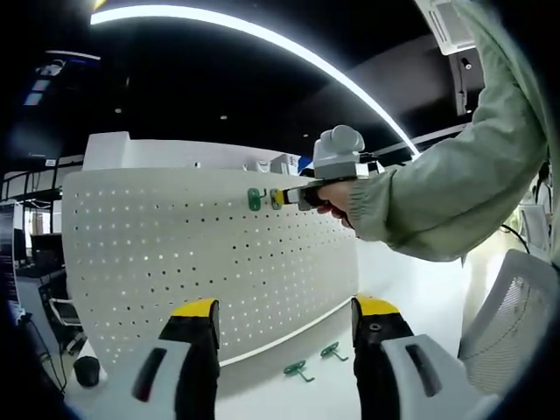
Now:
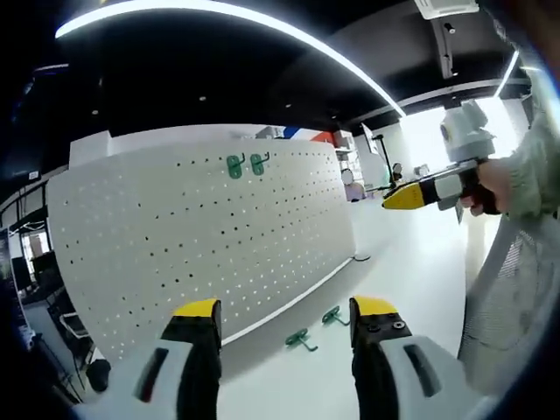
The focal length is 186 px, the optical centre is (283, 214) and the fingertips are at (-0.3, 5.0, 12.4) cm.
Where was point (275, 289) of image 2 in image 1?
[278, 320]
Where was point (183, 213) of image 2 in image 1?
[196, 236]
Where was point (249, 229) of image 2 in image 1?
[258, 260]
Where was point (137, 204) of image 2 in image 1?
[154, 221]
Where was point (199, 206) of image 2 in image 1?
[211, 230]
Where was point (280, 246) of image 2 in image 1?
[287, 279]
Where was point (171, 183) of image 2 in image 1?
[186, 205]
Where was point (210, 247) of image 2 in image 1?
[219, 274]
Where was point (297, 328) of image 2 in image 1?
[296, 359]
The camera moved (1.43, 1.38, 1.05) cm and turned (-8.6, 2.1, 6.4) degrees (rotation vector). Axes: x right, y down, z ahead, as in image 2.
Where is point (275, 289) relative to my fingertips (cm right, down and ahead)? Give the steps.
In image 1: (278, 320)
Lens distortion: too large to triangulate
Depth ≈ 36.1 cm
Right of the camera ≈ -1.8 cm
Down from the camera ≈ 15.5 cm
From the fingertips = (right, down, depth) − fingertips = (-1.8, 15.5, 36.1) − (-0.3, 5.0, 12.4) = (-1.5, 10.5, 23.7) cm
Would the fingertips close on that exact spot? no
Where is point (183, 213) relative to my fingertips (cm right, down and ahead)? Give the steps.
In image 1: (196, 236)
Lens distortion: small
Corrected for the turn = (196, 236) rotated by (8.6, -2.1, -6.4) degrees = (190, 218)
Disparity in x = 190 − 183 = 7 px, too small to triangulate
Depth ≈ 26.2 cm
Right of the camera ≈ -15.8 cm
Down from the camera ≈ -0.2 cm
From the fingertips = (right, down, depth) − fingertips = (-15.8, -0.2, 26.2) − (-0.3, 5.0, 12.4) = (-15.5, -5.2, 13.8) cm
Would the fingertips close on that exact spot? no
